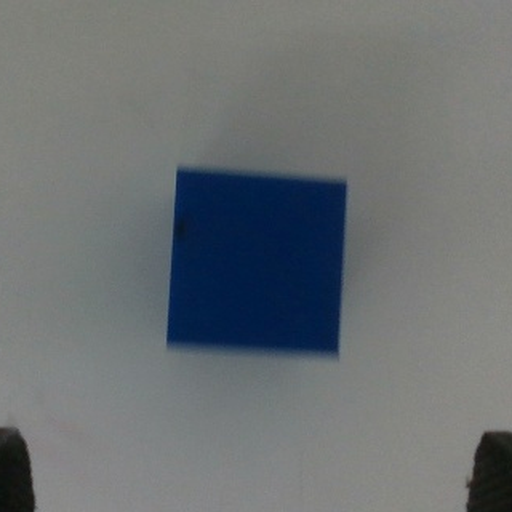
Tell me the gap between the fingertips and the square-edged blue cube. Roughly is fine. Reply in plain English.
The square-edged blue cube sits 97 mm from the gripper's fingertips.
